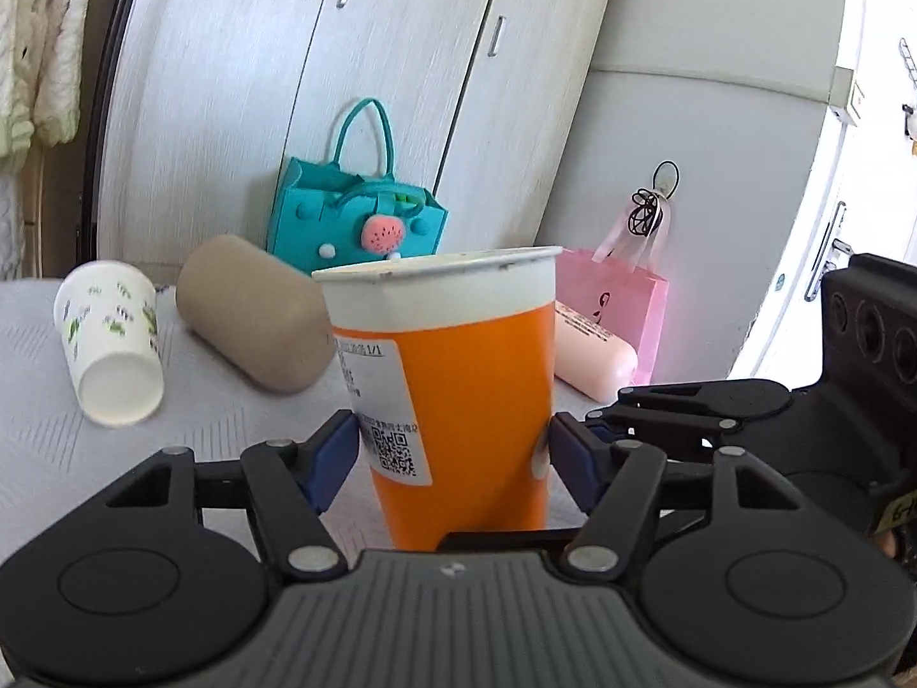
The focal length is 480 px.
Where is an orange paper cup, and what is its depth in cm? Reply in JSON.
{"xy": [445, 343], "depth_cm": 11.6}
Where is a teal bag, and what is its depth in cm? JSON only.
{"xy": [332, 216], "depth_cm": 73.2}
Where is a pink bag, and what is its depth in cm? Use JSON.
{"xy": [611, 286], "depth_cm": 95.7}
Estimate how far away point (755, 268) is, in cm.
73.2
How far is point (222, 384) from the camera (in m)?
0.275
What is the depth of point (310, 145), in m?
0.851
